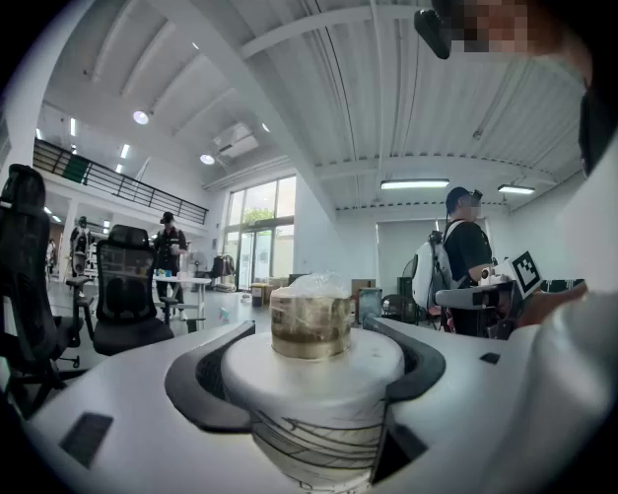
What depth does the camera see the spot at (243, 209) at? 5.86 meters
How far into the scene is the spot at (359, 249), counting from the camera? 3.82 meters
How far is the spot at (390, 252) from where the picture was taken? 3.57 meters
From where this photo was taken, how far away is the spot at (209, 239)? 5.89 meters
